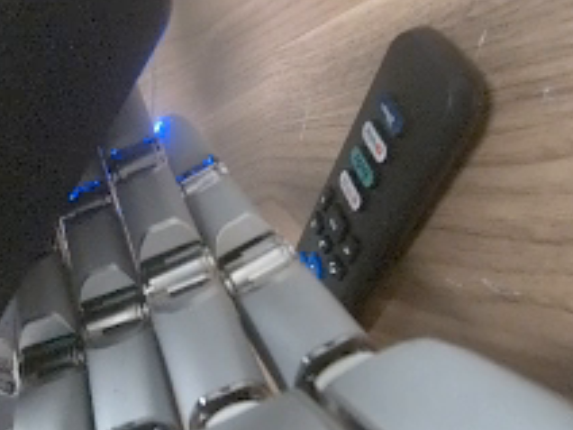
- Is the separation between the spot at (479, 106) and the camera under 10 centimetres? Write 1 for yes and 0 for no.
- 0
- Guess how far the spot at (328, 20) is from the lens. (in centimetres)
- 29.6 centimetres.
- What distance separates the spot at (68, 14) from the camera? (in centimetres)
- 8.6 centimetres.
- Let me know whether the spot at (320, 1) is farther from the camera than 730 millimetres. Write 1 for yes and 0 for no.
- 0
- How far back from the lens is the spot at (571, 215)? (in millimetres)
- 179 millimetres.
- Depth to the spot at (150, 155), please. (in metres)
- 0.125 metres.
